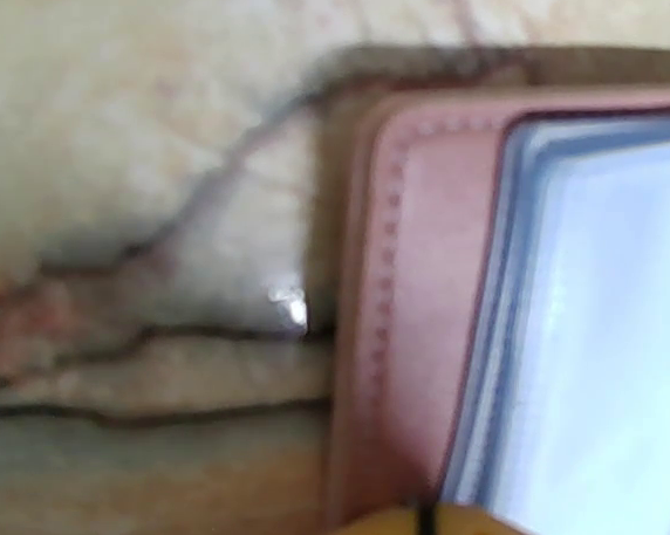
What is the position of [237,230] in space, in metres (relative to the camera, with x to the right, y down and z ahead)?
(-0.009, -0.003, 0.074)

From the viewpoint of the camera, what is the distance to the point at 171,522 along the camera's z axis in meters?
0.082

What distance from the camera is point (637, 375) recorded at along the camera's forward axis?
0.094 meters

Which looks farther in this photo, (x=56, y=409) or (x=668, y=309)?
(x=668, y=309)

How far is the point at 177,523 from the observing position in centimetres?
8.2

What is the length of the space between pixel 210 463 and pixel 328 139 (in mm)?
37

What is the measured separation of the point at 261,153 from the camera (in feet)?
0.237

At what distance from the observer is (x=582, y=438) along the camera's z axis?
9.3 cm

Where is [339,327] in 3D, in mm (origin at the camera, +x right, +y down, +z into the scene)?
(0, 6, 82)

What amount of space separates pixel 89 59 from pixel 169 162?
0.012 meters

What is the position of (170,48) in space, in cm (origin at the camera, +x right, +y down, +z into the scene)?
(-1.4, -1.8, 6.4)

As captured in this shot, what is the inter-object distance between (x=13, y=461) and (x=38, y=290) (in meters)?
0.018

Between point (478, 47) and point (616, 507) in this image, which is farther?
point (616, 507)

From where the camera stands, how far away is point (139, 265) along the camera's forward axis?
70mm

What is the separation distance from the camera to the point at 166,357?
0.075m

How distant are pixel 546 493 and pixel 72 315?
0.061 meters

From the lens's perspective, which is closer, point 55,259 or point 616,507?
point 55,259

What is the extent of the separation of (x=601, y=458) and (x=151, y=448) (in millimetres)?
57

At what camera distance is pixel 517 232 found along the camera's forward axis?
0.257ft

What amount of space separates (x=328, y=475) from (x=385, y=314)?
2.4 centimetres

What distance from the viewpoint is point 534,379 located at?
8.5 cm
